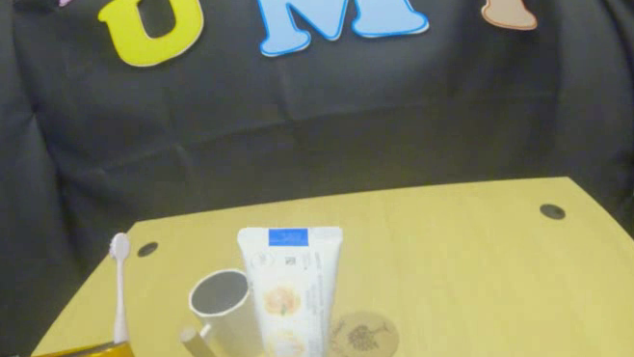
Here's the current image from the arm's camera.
the coaster seen at (363,341) camera depth: 0.297 m
camera-to-white toothpaste tube seen at (289,313) distance: 0.100 m
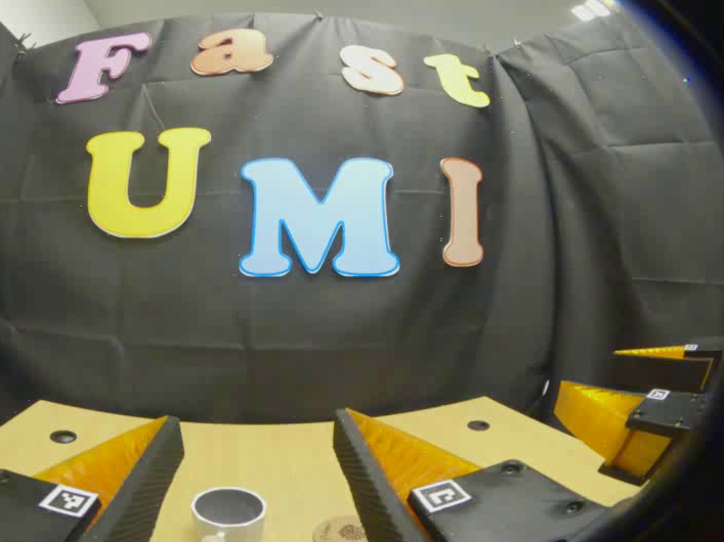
the wooden desktop seen at (256,465) camera depth: 0.468 m
camera-to-spot at (256,61) distance: 0.651 m
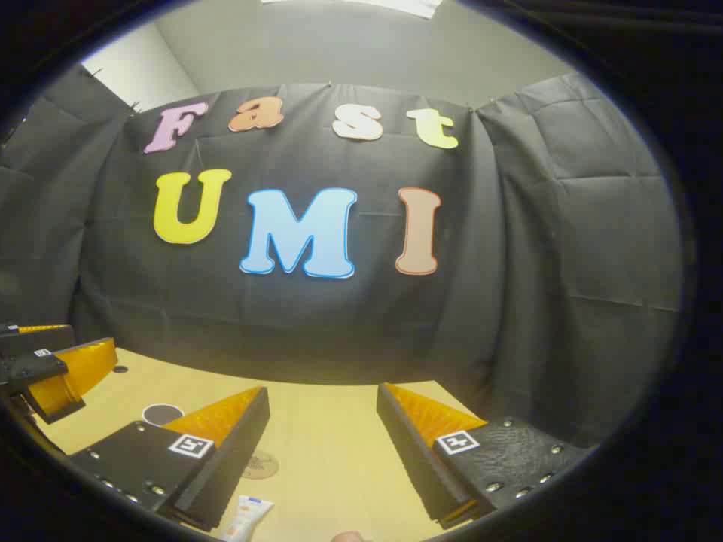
the spot at (300,197) camera depth: 0.742 m
camera-to-spot at (191,312) distance: 0.674 m
